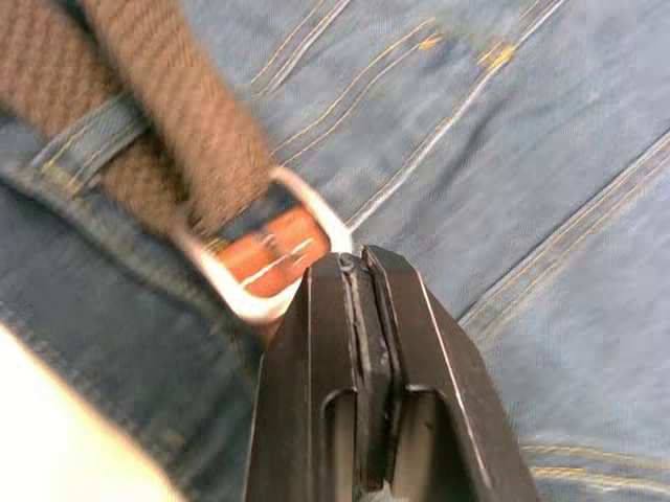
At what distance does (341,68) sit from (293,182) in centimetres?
6.6

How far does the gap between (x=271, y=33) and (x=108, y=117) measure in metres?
0.08

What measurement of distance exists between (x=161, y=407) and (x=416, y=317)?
0.10 meters

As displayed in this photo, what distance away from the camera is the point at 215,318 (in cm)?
13.0

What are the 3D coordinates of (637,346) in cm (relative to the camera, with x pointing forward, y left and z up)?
(15.4, -11.5, -3.8)

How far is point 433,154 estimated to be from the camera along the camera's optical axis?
0.17 m

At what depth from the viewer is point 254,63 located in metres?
0.17

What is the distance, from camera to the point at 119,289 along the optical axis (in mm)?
131

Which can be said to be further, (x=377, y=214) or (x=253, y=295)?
(x=377, y=214)

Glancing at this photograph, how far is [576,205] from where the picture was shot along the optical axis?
0.561ft

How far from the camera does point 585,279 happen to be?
0.16 m

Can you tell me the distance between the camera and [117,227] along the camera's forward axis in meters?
0.13

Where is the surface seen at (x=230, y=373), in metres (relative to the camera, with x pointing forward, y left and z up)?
(0.127, 0.032, -0.040)

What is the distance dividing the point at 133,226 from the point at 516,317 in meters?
0.14

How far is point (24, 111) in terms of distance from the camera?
0.13 meters

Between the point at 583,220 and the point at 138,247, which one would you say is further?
the point at 583,220

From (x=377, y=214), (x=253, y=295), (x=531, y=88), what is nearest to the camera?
(x=253, y=295)

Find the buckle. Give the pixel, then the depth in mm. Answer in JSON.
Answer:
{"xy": [267, 257], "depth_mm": 122}
